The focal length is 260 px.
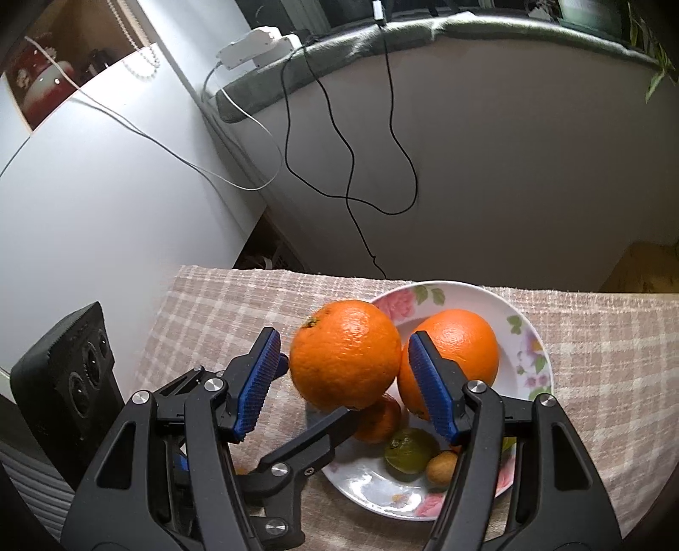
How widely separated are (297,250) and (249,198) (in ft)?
0.804

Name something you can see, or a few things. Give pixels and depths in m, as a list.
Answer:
- large orange [346, 354]: 0.130 m
- green fruit [410, 454]: 0.131 m
- small mandarin [378, 422]: 0.148 m
- flowered white plate [531, 339]: 0.144 m

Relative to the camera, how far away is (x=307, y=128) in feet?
1.350

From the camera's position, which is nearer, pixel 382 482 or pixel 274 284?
pixel 382 482

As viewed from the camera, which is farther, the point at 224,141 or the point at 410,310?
the point at 224,141

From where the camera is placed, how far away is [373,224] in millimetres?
595

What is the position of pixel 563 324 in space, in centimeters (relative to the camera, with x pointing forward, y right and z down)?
(16.1, 19.1, 4.9)

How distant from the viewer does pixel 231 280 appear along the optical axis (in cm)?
33.5

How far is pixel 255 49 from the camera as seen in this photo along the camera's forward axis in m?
0.320

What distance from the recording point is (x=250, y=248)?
0.696 meters

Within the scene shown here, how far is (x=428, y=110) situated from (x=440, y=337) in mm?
350

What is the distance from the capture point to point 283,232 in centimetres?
72.9

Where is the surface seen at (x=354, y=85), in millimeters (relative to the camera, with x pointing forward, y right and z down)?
(326, 21, -274)

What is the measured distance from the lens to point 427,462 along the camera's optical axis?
12.7 centimetres

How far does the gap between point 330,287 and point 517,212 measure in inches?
16.42

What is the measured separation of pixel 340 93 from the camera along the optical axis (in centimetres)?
34.2

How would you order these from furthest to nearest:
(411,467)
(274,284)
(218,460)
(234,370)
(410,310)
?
(274,284)
(410,310)
(411,467)
(234,370)
(218,460)

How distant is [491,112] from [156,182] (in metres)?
0.575
